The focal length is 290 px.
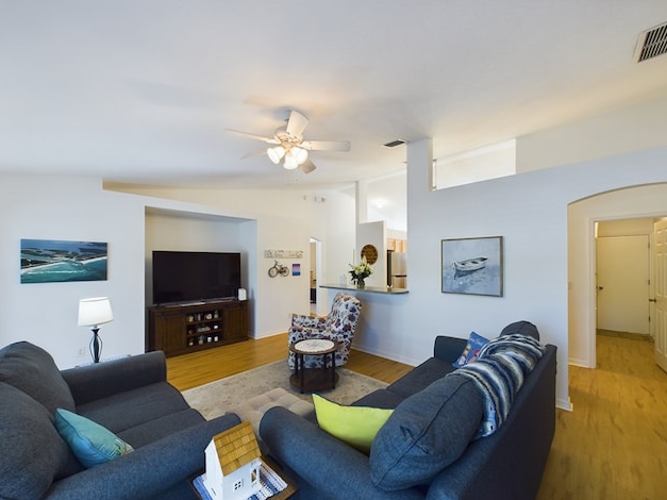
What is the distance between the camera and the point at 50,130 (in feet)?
7.70

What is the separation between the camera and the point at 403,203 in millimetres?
7685

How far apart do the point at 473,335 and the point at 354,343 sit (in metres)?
2.45

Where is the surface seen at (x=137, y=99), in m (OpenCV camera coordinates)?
(-1.41, -1.08, 2.07)

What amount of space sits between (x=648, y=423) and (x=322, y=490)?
322 cm

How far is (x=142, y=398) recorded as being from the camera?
80.7 inches

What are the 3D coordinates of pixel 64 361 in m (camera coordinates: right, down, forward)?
(-3.29, 1.36, 3.51)

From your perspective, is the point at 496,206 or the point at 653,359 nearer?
the point at 496,206

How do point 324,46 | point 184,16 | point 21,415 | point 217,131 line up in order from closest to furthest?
point 21,415, point 184,16, point 324,46, point 217,131

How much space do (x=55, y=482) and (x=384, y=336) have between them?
378 centimetres

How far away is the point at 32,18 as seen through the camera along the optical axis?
1339mm

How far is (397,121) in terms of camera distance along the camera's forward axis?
306 centimetres

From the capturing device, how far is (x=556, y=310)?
9.42 feet

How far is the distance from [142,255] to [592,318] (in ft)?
20.4

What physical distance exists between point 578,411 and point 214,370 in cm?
410

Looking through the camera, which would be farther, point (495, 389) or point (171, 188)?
point (171, 188)

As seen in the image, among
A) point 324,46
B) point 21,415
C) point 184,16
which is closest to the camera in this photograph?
point 21,415

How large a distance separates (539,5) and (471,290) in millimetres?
2669

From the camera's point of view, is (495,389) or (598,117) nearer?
(495,389)

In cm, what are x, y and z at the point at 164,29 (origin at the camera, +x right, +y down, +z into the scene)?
(-87, -114, 149)

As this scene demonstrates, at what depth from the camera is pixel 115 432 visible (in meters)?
1.68

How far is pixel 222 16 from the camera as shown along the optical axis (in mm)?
1457

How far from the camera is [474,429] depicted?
42.0 inches
